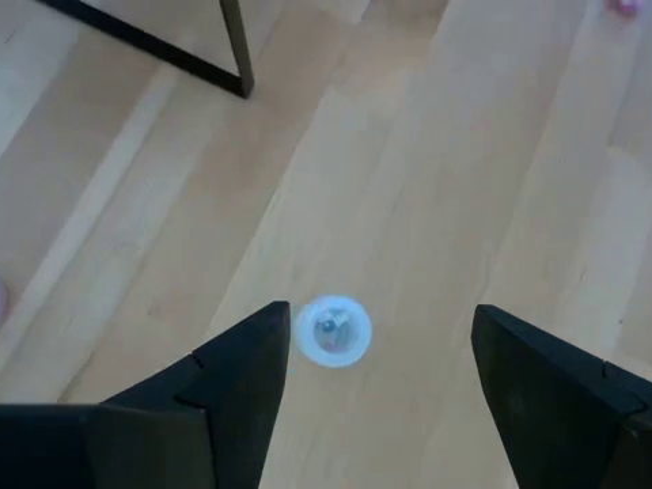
Q: Estimate the camera's range to pixel x=512, y=231. (in centimeters) Return JSON.
A: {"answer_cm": 27.3}
Q: is pixel x=59, y=132 closer than 10 centimetres to the camera
Return JSON.
A: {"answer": false}
Q: Pixel x=529, y=128 is how far from the camera? (in centimeters) Return JSON.
A: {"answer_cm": 28.6}
